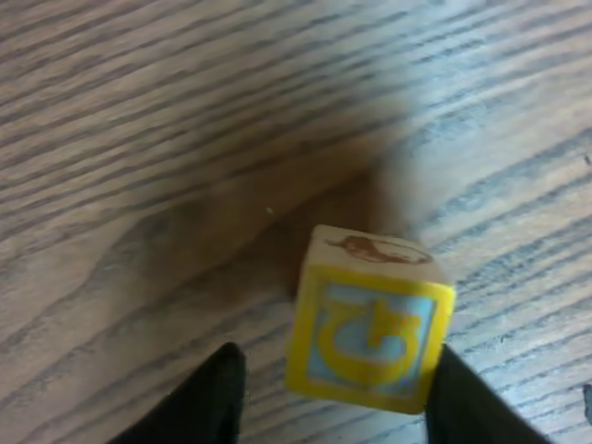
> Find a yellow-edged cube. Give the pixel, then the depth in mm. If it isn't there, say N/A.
(x=373, y=327), 77 mm
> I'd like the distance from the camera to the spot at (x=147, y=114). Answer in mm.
104 mm
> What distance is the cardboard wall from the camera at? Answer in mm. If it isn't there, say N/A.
N/A
